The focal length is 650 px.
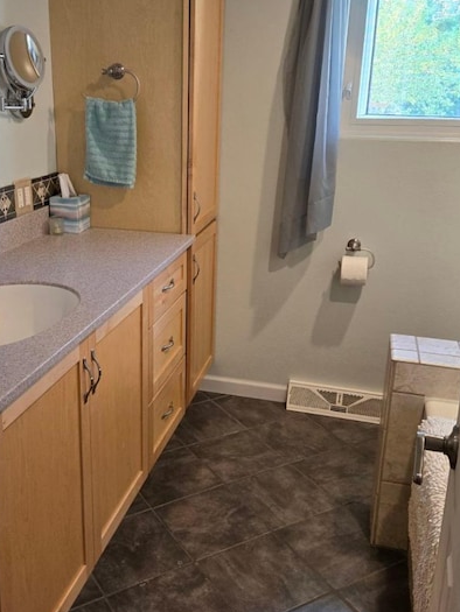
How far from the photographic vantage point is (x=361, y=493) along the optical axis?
2604 millimetres

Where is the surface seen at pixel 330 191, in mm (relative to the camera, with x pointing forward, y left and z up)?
(2884, -442, 504)

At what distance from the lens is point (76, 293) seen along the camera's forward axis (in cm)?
189

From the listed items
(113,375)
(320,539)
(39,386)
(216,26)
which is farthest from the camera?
(216,26)

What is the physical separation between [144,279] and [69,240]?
0.55 meters

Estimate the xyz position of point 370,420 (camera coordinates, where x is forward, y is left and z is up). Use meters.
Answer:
(3.15, -0.67, -0.55)

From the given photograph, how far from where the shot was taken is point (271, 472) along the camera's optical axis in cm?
271

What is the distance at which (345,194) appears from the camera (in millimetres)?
2957

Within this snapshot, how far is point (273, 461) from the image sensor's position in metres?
2.79

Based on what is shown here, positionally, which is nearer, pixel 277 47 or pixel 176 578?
pixel 176 578

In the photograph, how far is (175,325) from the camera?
2639 mm

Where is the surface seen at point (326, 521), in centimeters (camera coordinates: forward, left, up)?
(242, -35, -79)

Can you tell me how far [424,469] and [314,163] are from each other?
4.66 feet

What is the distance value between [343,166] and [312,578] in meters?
1.72

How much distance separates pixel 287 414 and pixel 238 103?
4.88 feet

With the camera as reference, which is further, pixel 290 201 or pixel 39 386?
pixel 290 201

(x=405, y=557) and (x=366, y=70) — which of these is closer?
(x=405, y=557)

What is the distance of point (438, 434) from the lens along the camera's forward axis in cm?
194

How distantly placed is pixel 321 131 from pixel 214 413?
140 centimetres

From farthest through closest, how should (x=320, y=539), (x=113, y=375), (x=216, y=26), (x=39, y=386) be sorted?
(x=216, y=26) → (x=320, y=539) → (x=113, y=375) → (x=39, y=386)

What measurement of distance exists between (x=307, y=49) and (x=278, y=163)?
0.50 meters

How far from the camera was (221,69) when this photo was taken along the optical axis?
9.52ft

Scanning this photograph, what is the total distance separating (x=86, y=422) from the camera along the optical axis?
5.83 feet
